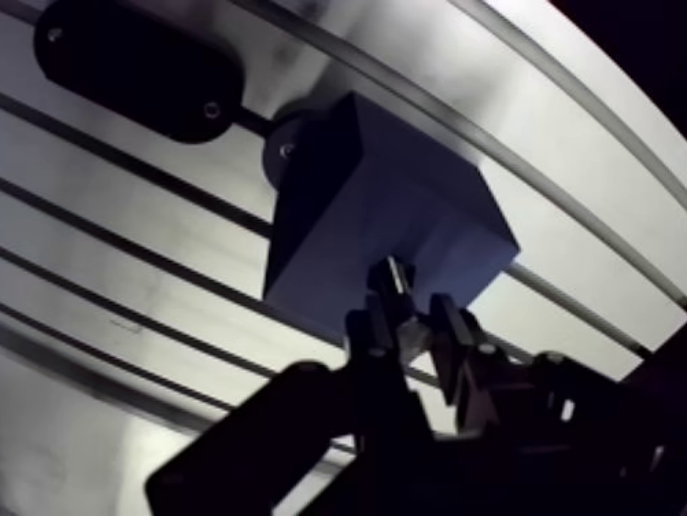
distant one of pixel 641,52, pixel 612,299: pixel 612,299
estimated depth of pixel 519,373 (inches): 5.0
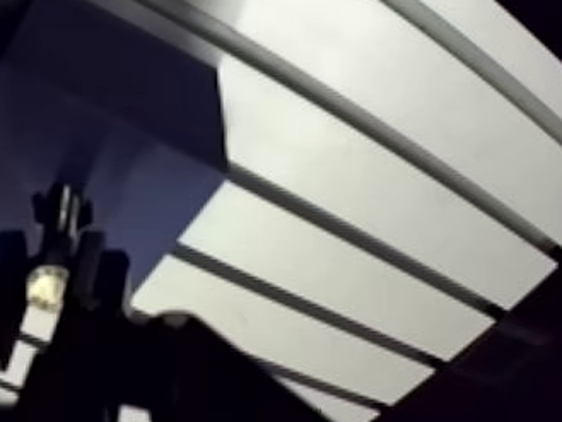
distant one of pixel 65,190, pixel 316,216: pixel 316,216
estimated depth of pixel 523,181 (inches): 11.9
